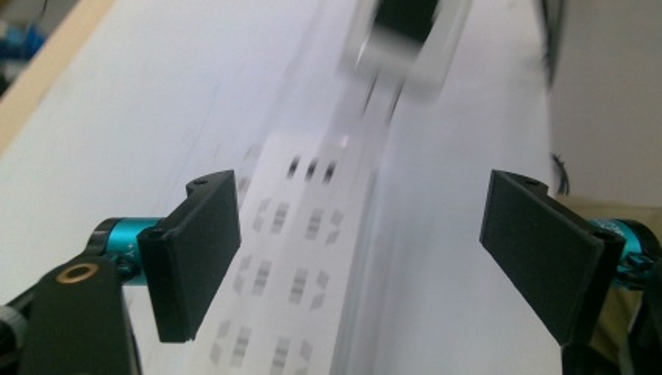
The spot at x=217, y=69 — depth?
It's about 37.6 centimetres away.
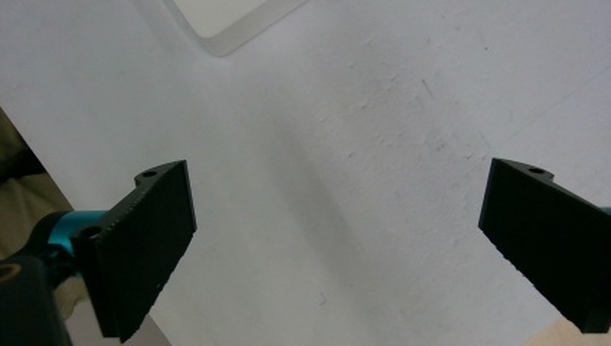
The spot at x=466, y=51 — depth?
It's about 20.7 centimetres away.
